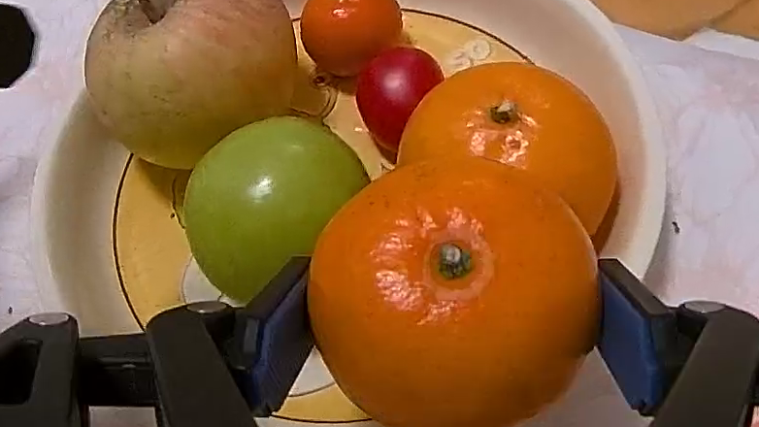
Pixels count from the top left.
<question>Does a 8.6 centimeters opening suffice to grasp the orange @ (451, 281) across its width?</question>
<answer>yes</answer>
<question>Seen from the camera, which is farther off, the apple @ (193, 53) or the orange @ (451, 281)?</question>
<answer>the apple</answer>
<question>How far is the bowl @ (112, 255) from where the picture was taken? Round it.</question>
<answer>0.22 meters</answer>
